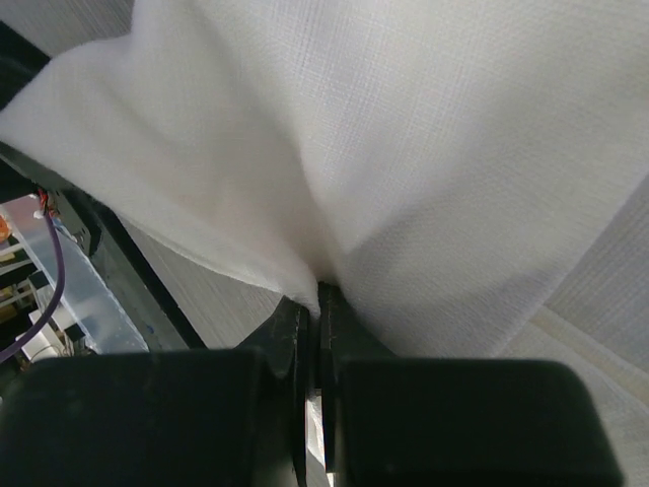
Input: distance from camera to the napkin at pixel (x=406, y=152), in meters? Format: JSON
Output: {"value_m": 0.090}
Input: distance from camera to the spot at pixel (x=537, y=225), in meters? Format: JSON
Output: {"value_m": 0.081}
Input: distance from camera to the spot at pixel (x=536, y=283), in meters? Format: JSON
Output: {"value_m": 0.087}
